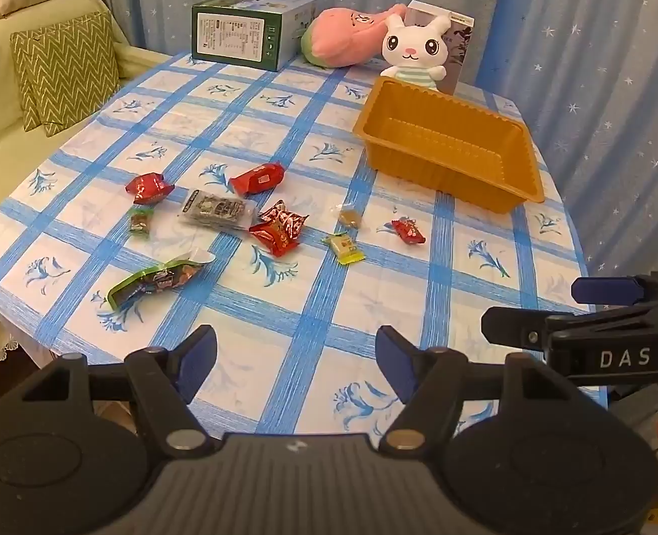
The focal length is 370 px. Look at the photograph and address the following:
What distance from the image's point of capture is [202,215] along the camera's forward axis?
388mm

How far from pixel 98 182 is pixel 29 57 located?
96.9 cm

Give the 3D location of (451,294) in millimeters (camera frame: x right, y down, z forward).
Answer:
(135, 31, 398)

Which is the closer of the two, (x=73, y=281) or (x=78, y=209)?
(x=73, y=281)

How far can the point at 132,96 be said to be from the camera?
0.559 m

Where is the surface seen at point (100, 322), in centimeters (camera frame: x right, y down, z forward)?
(-21.6, 5.7, 30.7)

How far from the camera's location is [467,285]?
0.408m

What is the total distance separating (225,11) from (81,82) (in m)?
0.788

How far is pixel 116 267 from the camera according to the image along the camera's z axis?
0.349 m

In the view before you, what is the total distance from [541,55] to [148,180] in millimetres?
911

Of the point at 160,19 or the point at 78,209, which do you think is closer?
the point at 78,209

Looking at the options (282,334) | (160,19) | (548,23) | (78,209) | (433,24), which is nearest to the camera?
(282,334)

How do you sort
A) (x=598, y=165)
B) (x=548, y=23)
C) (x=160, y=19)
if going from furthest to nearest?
1. (x=160, y=19)
2. (x=598, y=165)
3. (x=548, y=23)

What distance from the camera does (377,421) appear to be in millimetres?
299

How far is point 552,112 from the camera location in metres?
0.765

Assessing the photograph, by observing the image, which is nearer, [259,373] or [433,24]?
[259,373]

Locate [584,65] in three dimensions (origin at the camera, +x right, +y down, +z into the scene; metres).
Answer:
(0.630, -0.463, 0.646)

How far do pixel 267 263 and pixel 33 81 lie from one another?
1203 mm

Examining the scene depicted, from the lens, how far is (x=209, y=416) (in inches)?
10.95

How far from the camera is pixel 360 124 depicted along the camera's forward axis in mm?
466

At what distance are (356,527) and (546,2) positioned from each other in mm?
1010

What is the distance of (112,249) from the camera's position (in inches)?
14.19

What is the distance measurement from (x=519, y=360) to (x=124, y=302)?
12.89 inches
